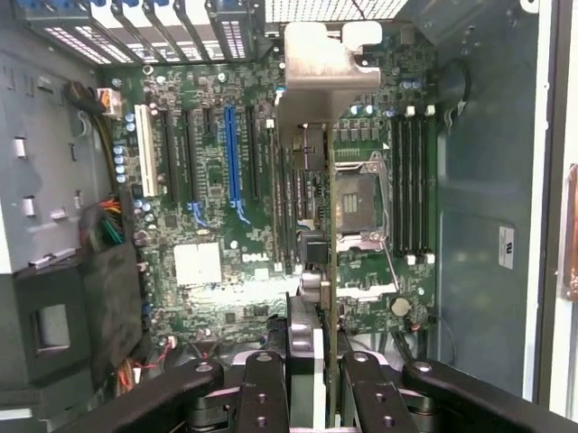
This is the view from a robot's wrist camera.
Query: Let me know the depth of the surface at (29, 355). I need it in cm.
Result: 22.0 centimeters
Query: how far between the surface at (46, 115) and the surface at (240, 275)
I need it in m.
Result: 0.215 meters
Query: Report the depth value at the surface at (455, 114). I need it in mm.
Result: 324 millimeters
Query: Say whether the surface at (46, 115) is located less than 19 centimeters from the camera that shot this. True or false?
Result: false
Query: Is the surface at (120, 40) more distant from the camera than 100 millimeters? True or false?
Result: true
